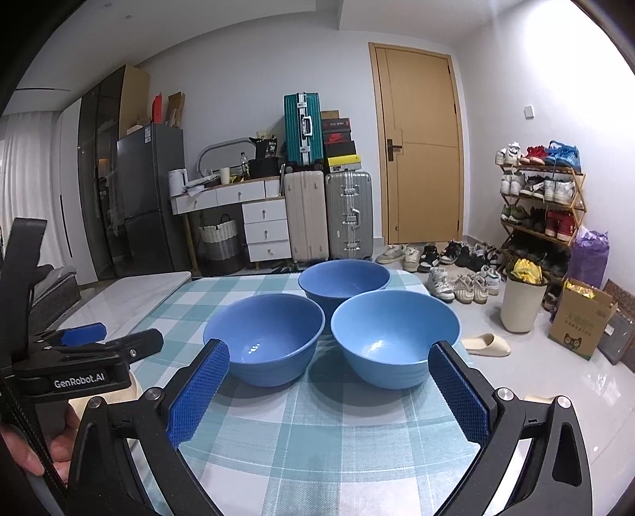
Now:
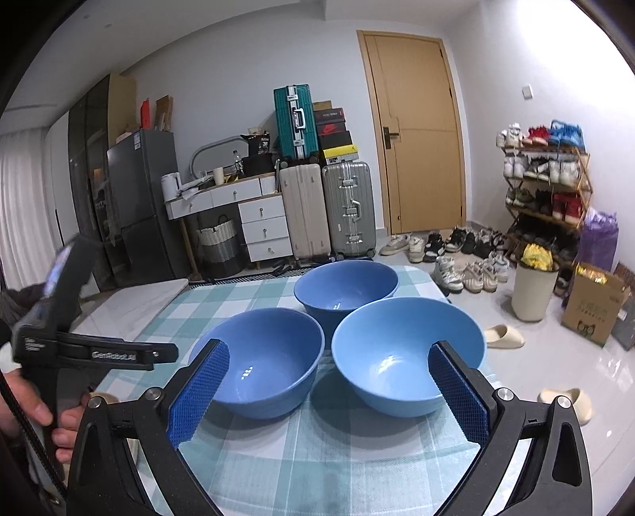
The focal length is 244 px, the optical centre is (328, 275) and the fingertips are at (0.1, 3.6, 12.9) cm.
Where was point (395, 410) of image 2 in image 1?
[384, 382]
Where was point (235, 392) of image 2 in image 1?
[240, 359]
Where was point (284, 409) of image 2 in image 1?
[285, 379]
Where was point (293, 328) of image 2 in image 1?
[296, 311]
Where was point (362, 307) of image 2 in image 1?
[358, 294]
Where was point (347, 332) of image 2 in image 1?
[346, 313]
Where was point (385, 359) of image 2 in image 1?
[377, 342]
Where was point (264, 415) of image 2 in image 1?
[266, 383]
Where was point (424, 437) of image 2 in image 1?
[407, 409]
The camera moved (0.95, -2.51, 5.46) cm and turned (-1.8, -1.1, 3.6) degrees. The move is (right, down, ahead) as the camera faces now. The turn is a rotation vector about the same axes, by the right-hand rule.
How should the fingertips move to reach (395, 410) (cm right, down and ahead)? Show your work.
Match in image 1: (384, 382)
Lens distortion: too large to triangulate
Depth by eye ≈ 19.7 cm
Right of the camera ≈ 6.3 cm
Down from the camera ≈ 12.6 cm
From the fingertips = (right, down, depth) − fingertips = (6.3, 12.6, 19.7) − (0.1, 3.6, 12.9) = (6.2, 9.0, 6.8) cm
Between the fingers? no
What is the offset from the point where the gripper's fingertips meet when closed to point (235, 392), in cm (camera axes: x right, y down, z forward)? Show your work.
Match in image 1: (240, 359)
Lens distortion: too large to triangulate
Depth by eye ≈ 28.2 cm
Right of the camera ≈ -12.4 cm
Down from the camera ≈ 15.6 cm
From the fingertips = (right, down, depth) − fingertips = (-12.4, 15.6, 28.2) − (0.1, 3.6, 12.9) = (-12.5, 12.0, 15.3) cm
Between the fingers? no
